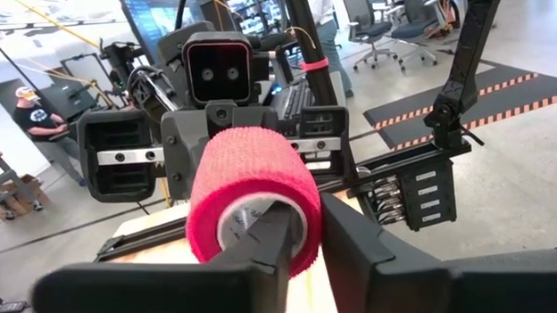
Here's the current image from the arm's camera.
Q1. depth of the surface at <408, 37>
Use centimetres.
A1. 369

Q2. which is deeper the surface at <480, 209> or the surface at <120, 46>
A2. surface at <480, 209>

Q3. Give the depth of the surface at <39, 254> relative to the camera. Use centimetres.
A3. 290

Q4. How do the surface at <359, 86> and the surface at <112, 20> compare, which is closer to the camera?
A4. surface at <359, 86>

Q5. Compute the depth of the surface at <5, 40> in camera coordinates. Use centimetres.
A5. 401

Q6. how far between the surface at <112, 20> and the surface at <359, 86>
Use centimetres.
A6. 405

